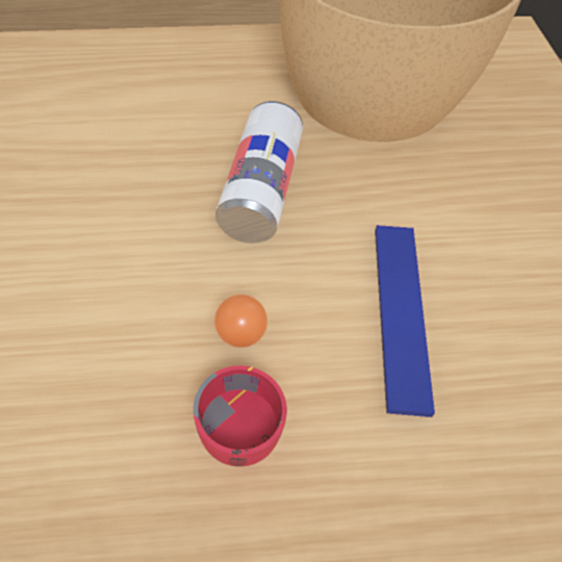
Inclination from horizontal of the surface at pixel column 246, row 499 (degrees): 0°
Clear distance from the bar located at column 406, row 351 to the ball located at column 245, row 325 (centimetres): 9.0 centimetres
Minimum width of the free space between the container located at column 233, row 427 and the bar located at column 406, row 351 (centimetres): 7.5 centimetres
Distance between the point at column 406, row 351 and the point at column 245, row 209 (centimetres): 16.5 centimetres
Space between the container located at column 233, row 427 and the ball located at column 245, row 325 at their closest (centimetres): 2.3 centimetres
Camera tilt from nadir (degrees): 35°
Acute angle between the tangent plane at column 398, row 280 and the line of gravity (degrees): 90°
